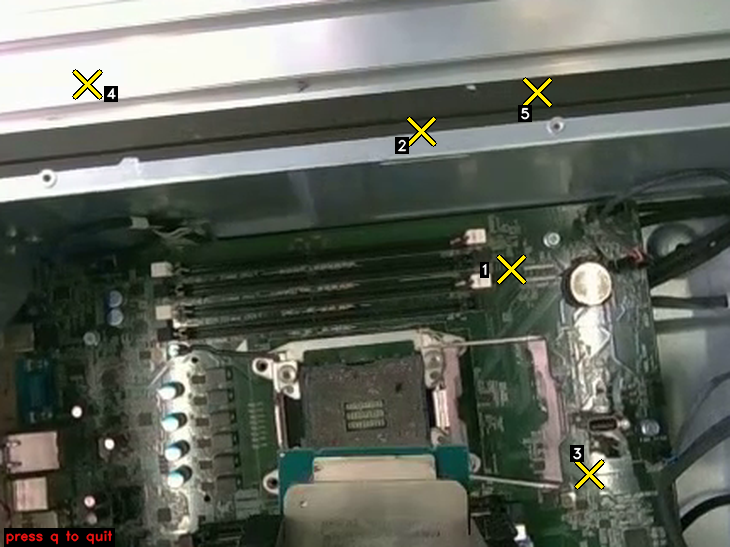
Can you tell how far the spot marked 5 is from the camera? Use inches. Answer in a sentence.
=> The camera is 7.2 inches from the spot marked 5.
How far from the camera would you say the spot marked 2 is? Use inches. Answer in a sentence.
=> I'd estimate 7.2 inches.
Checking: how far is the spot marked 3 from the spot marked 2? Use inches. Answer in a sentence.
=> My estimate is 8.4 inches.
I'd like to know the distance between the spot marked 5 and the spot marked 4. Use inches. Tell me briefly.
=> Close to 10.5 inches.
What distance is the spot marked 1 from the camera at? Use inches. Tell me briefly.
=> 13.0 inches, roughly.
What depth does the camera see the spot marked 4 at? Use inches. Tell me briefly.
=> Estimated at 14.1 inches.
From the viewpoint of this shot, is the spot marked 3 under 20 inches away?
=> Yep.
